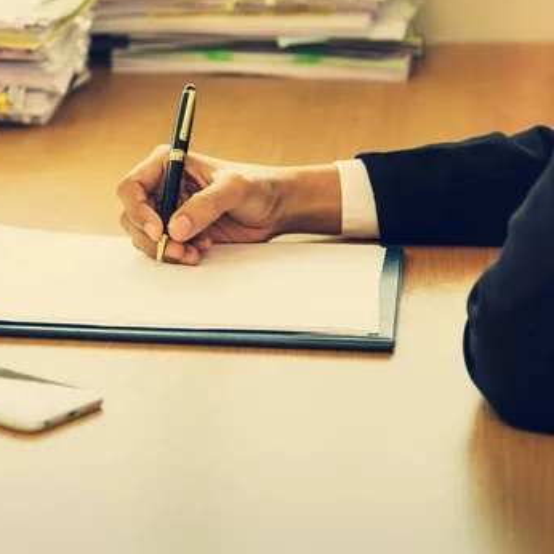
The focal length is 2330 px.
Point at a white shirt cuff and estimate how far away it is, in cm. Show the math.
Location: (357, 200)
Edge pixels: (349, 160), (364, 237)
Apparent span = sqrt((364 - 349)**2 + (237 - 160)**2) = 78 px
Actual span ~ 5.2 cm
Depth = focal length * actual span / apparent span = 2330 * 5.2 / 78 = 155.3 cm
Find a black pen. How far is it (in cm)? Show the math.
Location: (176, 162)
Edge pixels: (159, 261), (191, 85)
Apparent span = sqrt((191 - 159)**2 + (261 - 85)**2) = 179 px
Actual span ~ 11.7 cm
Depth = focal length * actual span / apparent span = 2330 * 11.7 / 179 = 152.3 cm
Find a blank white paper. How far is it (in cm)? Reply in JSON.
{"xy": [154, 289], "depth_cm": 144.0}
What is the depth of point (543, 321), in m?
1.25
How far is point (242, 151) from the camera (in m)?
1.81
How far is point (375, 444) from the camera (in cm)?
123.7
